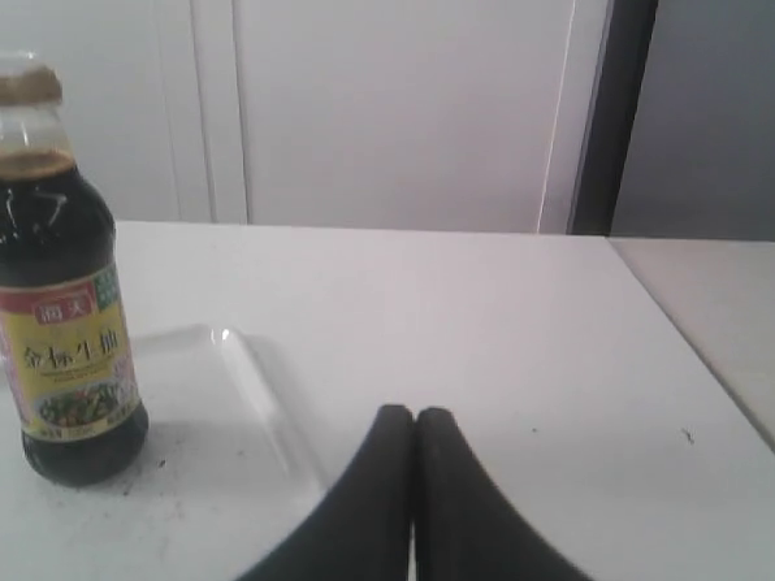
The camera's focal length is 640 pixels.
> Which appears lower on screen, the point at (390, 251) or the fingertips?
the fingertips
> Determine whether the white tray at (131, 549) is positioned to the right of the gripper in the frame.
nope
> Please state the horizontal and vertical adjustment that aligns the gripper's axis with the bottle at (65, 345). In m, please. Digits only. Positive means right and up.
-0.178, -0.075
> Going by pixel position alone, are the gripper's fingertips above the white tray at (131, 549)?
yep
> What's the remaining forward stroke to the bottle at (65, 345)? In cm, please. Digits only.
20.4
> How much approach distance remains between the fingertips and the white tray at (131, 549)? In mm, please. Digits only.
169
